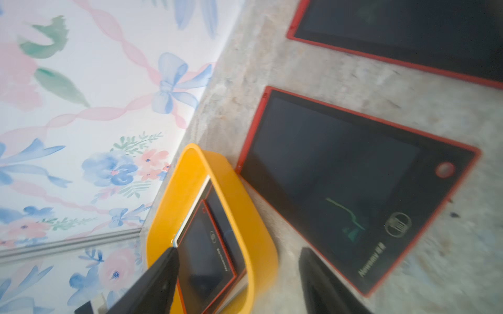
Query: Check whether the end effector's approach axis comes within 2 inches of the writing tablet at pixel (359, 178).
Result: No.
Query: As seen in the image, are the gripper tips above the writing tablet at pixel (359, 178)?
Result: No.
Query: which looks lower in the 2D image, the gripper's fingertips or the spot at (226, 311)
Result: The spot at (226, 311).
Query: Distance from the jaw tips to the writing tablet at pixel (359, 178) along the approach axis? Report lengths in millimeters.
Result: About 88 millimeters.
